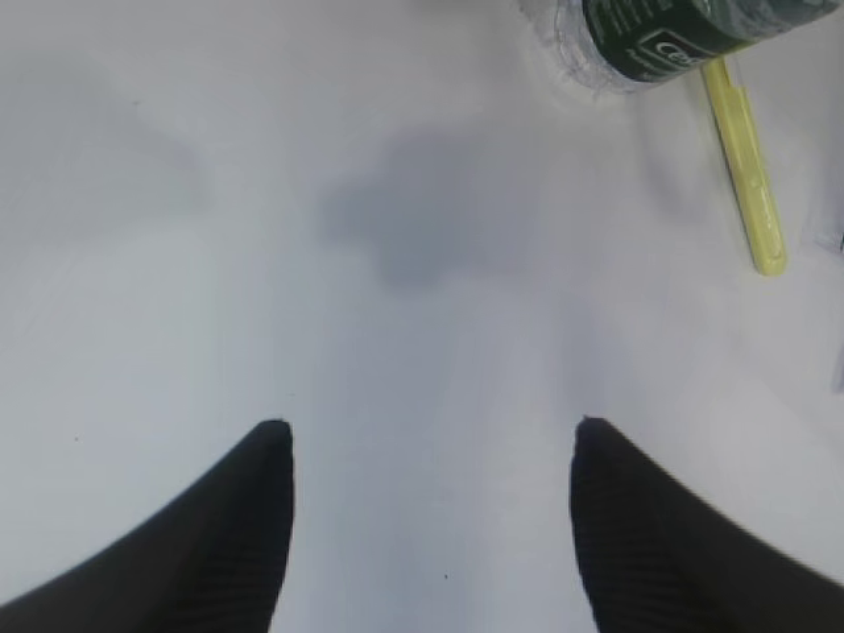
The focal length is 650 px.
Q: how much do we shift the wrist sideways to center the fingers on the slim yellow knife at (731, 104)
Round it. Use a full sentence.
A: The side-to-side move that centers the gripper on the slim yellow knife at (731, 104) is 13 cm to the right.
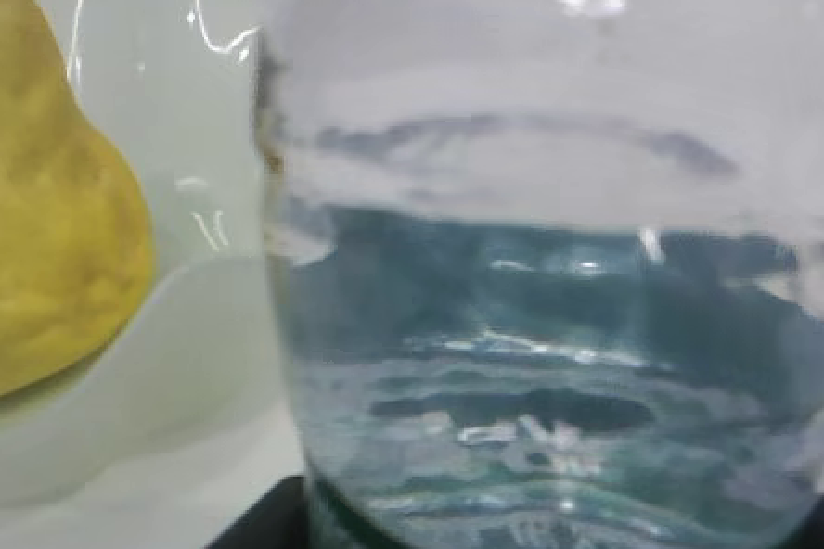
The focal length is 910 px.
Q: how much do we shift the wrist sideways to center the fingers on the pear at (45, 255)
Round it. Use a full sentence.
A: The side-to-side move that centers the gripper on the pear at (45, 255) is 10 cm to the left.
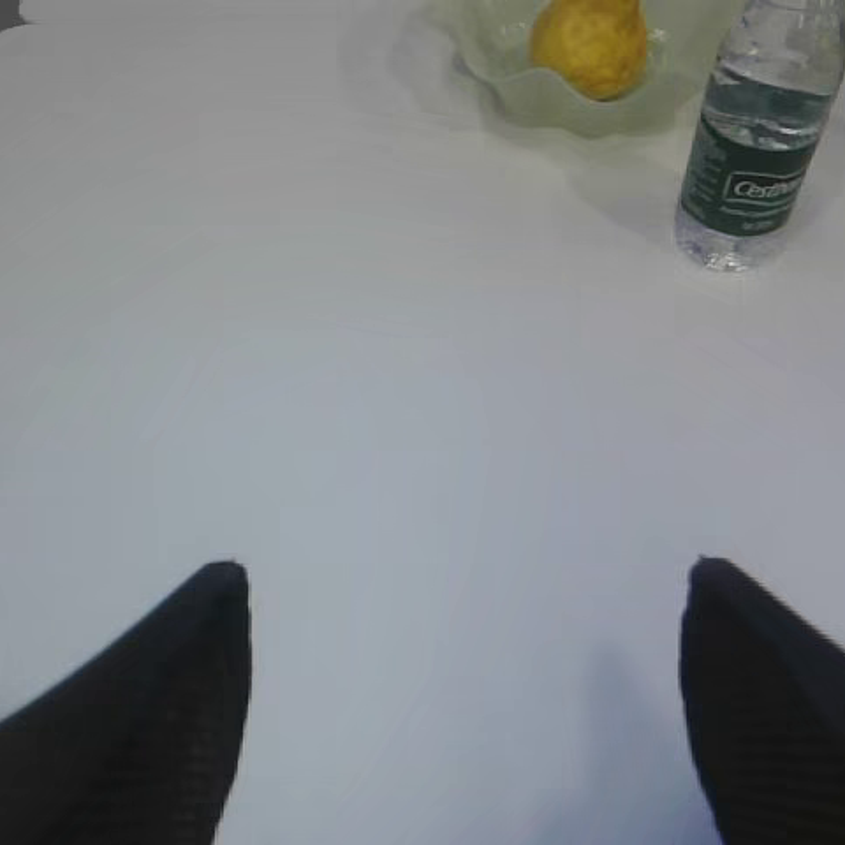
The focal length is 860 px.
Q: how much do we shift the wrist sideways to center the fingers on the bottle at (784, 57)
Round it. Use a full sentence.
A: The side-to-side move that centers the gripper on the bottle at (784, 57) is 13 cm to the right.
